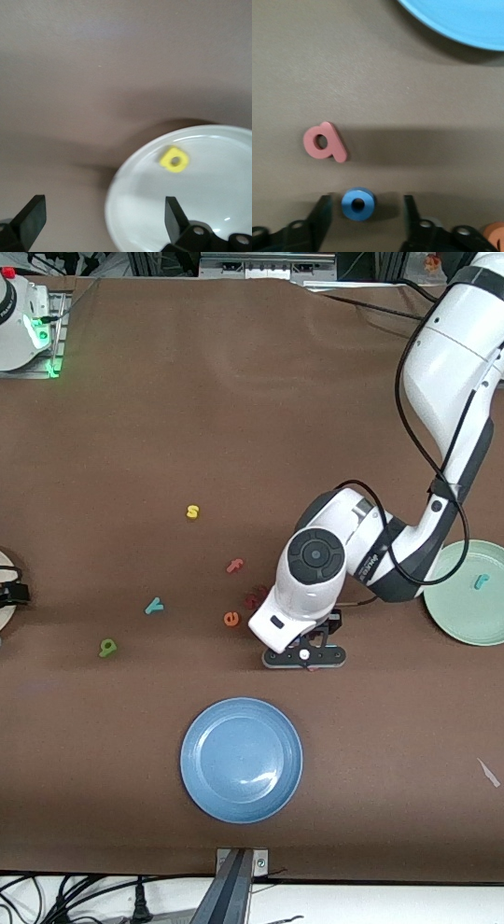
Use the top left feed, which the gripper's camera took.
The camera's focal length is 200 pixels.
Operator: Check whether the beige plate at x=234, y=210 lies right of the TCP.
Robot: Yes.
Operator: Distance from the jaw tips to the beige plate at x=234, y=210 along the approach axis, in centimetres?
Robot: Approximately 5.6 cm.
